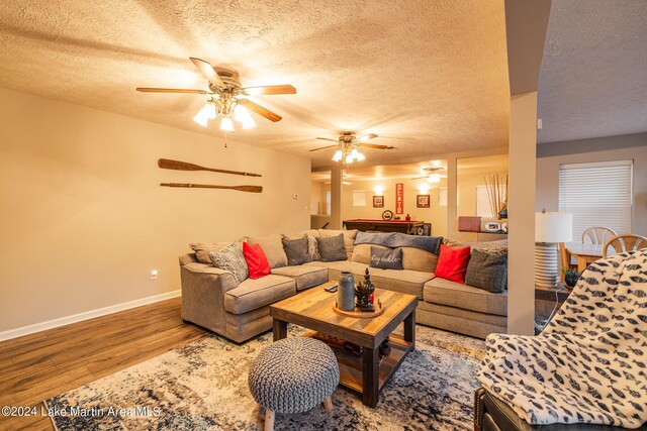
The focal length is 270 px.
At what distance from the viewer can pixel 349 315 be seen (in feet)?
6.68

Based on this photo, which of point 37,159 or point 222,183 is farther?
point 222,183

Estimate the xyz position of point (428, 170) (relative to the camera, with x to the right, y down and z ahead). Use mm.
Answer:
(2857, -1242, 7418)

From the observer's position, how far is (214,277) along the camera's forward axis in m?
2.65

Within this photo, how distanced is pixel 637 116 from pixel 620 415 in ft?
13.7

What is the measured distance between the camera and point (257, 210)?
207 inches

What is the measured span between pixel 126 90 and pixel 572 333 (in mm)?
3994

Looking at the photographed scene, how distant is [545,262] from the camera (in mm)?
2281

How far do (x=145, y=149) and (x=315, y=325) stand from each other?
11.1ft

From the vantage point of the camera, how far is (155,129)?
377 cm

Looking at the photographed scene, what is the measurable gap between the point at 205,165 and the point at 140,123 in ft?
3.34

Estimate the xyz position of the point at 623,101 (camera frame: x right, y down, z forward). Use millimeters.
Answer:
(3228, -1230, 2926)

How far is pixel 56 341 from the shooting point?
2.64 metres

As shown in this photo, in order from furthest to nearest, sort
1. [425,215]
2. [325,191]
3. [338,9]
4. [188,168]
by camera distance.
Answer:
1. [325,191]
2. [425,215]
3. [188,168]
4. [338,9]

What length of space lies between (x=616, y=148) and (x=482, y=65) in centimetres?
392

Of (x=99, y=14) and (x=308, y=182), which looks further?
(x=308, y=182)

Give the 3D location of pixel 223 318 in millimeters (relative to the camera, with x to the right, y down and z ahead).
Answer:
(-967, 1002, 2639)

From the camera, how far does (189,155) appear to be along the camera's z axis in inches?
164

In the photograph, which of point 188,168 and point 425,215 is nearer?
point 188,168

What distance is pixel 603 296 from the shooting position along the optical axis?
139cm

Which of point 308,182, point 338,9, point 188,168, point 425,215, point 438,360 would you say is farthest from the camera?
point 425,215

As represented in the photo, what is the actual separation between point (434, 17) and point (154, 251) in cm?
409

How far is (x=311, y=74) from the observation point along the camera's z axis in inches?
93.3
